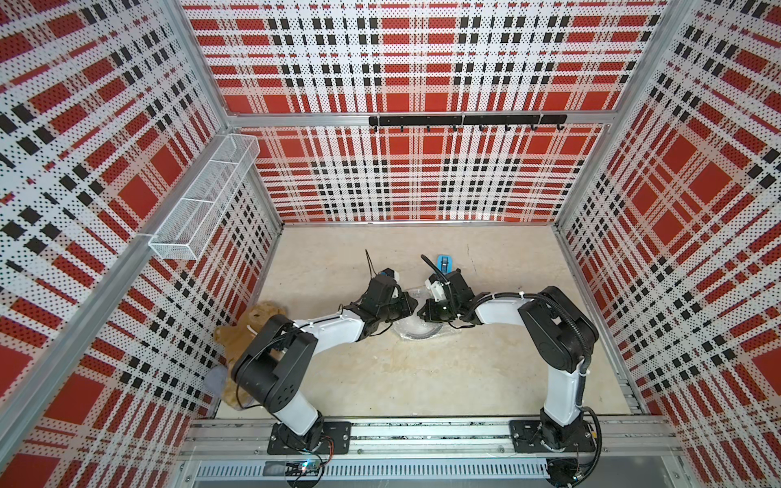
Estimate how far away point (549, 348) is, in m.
0.524
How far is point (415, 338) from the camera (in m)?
0.895
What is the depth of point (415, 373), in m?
0.854
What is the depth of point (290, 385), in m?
0.468
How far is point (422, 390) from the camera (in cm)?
82.9
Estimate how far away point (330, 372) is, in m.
0.861
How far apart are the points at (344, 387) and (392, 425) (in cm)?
16.4
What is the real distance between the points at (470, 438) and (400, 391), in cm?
21.4
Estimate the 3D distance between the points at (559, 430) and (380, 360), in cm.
47.8
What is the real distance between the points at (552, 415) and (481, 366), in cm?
24.8
